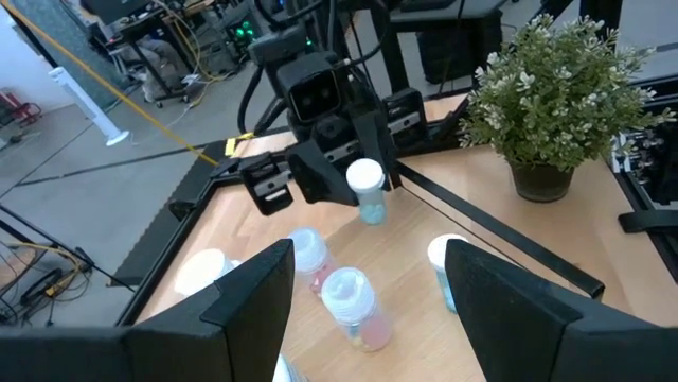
Q1. Are the gripper fingertips closer than 7 cm to the white cap? True or false?
A1. False.

